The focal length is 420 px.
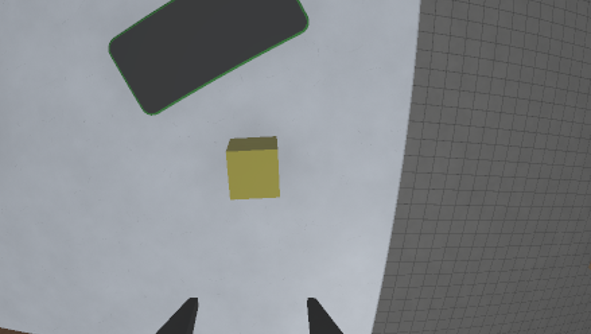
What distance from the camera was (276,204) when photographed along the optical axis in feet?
1.185

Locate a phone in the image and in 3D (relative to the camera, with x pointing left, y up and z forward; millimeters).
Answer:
(207,31), at (66, 104, 303)

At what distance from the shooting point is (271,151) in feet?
1.003

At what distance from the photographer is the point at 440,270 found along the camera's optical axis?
142.3 cm

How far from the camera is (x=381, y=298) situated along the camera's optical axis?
1.444 metres

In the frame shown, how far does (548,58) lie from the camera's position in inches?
47.06

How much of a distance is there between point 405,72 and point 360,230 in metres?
0.147

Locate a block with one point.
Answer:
(253,167)

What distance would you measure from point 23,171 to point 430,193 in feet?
3.970

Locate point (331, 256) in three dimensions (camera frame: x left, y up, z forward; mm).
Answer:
(-34, -83, 382)

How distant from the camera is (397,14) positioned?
1.034 ft

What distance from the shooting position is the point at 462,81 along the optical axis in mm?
1208

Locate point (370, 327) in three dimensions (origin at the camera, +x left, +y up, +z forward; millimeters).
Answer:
(-80, -169, 414)

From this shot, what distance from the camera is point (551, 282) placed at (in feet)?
4.909
